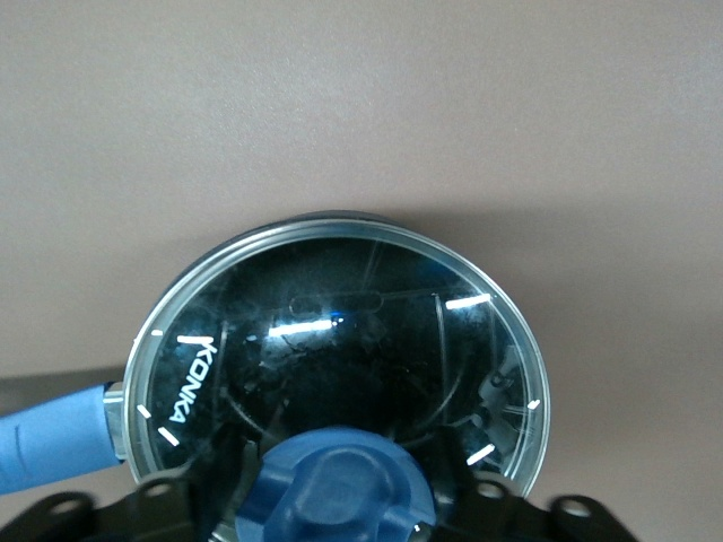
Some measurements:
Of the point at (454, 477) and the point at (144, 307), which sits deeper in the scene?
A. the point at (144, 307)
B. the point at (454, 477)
A
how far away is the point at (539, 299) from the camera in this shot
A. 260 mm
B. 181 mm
A
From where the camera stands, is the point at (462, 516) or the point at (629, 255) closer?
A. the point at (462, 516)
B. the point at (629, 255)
A
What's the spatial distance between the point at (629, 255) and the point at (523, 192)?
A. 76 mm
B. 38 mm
A
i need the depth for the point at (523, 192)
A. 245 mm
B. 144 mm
A
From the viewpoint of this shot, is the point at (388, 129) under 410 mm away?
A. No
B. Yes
B
